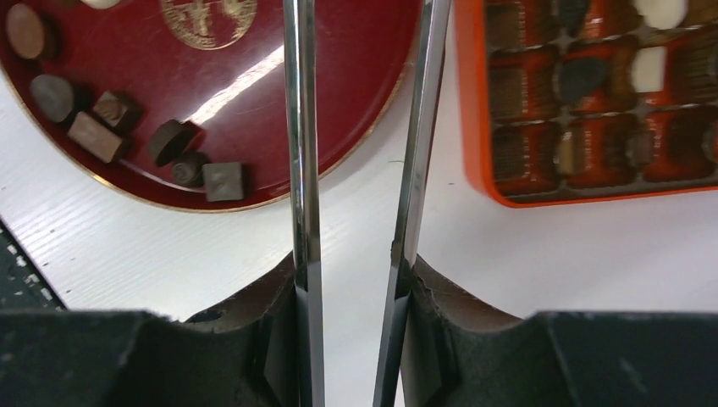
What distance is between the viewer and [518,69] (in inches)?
9.77

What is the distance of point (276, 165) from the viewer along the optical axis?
0.900 feet

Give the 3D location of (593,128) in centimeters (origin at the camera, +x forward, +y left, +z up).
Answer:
(22.6, -14.8, 4.8)

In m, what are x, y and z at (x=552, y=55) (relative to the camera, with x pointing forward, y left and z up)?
(0.230, -0.124, 0.095)

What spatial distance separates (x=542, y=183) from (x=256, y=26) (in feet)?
0.738

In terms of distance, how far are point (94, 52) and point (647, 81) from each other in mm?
371

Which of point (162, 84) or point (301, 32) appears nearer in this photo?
point (301, 32)

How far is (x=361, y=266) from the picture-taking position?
28.6 centimetres

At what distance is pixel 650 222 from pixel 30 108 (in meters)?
0.454

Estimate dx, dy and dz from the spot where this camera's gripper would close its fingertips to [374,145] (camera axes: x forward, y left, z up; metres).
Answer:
(0.119, -0.014, 0.060)

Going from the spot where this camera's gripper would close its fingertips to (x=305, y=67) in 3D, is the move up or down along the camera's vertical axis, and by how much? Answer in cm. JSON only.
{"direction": "up", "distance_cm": 4.8}

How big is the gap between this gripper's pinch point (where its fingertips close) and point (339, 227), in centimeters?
13.3

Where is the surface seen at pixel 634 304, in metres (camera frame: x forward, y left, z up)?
(0.275, -0.211, -0.076)

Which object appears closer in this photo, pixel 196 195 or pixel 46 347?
pixel 46 347

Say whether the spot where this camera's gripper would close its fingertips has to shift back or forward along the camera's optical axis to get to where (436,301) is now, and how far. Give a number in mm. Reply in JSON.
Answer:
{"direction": "back", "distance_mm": 66}

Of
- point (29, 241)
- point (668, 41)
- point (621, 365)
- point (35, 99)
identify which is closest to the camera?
point (621, 365)

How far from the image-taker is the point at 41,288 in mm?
311

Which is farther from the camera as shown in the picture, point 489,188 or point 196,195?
point 196,195

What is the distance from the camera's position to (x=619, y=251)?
269 millimetres

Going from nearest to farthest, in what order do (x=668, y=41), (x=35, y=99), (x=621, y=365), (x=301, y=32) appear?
(x=621, y=365) → (x=301, y=32) → (x=668, y=41) → (x=35, y=99)

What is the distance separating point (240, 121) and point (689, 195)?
329mm

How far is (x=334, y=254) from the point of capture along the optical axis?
286 millimetres

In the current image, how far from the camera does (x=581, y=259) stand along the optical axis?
272 millimetres

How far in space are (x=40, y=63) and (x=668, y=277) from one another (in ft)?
1.610

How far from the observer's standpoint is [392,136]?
26.7cm

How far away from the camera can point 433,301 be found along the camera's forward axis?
8.4cm

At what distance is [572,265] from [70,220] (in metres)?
0.400
